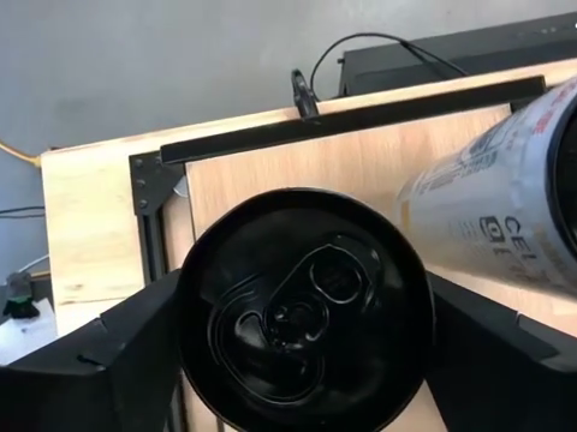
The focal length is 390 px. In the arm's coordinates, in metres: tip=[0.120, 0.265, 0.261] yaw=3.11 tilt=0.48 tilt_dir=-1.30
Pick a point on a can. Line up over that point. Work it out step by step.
Can: at (517, 215)
Spot straight below the gripper: (298, 287)
Gap right in the picture ≈ 0.050 m
Gap up in the picture ≈ 0.018 m
Picture right, in the arm's axes = (cos(yaw), sin(yaw)) = (cos(3.11), sin(3.11)) = (-1.000, 0.032)
Picture up, in the arm's axes = (-sin(yaw), cos(yaw)) = (-0.032, -1.000)
Move = gap right · picture right + gap up · picture up = 0.050 · (-1.000, 0.032) + 0.018 · (-0.032, -1.000) = (-0.051, -0.016) m
Goal = tip + move = (0.120, 0.265) + (-0.051, -0.016) = (0.069, 0.249) m
Length of the move = √((-0.051)² + (-0.016)²) = 0.053 m
Already lined up (within 0.02 m)? 0.053 ≥ 0.02, so no
